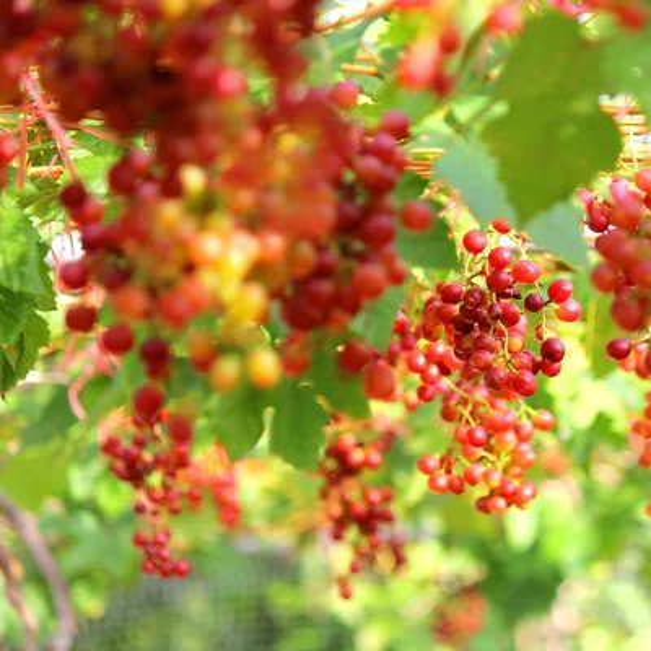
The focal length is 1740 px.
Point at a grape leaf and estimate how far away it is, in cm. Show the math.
Position in the image: (550, 117)
Edges: (541, 212), (559, 15)
Size in the image = √((559 − 541)² + (212 − 15)²) = 198 px
Real size ≈ 9.8 cm
Depth = focal length × real size / size in the image = 1740 × 9.8 / 198 = 86.1 cm
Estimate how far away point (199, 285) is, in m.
0.718
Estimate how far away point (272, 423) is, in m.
1.182
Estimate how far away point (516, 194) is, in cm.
87.7
